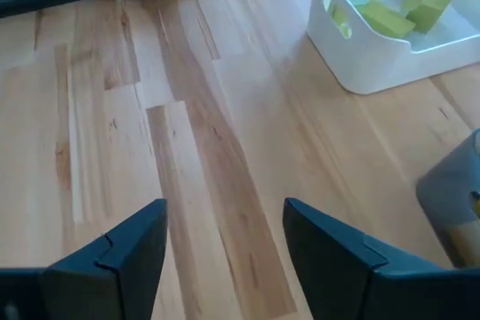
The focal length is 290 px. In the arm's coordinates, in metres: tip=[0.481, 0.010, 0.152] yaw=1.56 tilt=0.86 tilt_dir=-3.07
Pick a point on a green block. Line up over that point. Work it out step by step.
Green block: at (388, 22)
Going straight down, the gripper lands at: (231, 270)
Gap right in the image ≈ 0.195 m
Gap up in the image ≈ 0.265 m
Image right, in the arm's axes = (cos(yaw), sin(yaw)) = (cos(1.56), sin(1.56)) = (0.011, 1.000)
Image up, in the arm's axes = (-sin(yaw), cos(yaw)) = (-1.000, 0.011)
Move = gap right × image right + gap up × image up = 0.195 × (0.011, 1.000) + 0.265 × (-1.000, 0.011) = (-0.263, 0.198) m
New position = tip + move = (0.481, 0.010) + (-0.263, 0.198) = (0.218, 0.208) m
Distance to move = √((-0.263)² + 0.198²) = 0.329 m
Lined up before moving (within 0.02 m)? 0.329 ≥ 0.02, so no
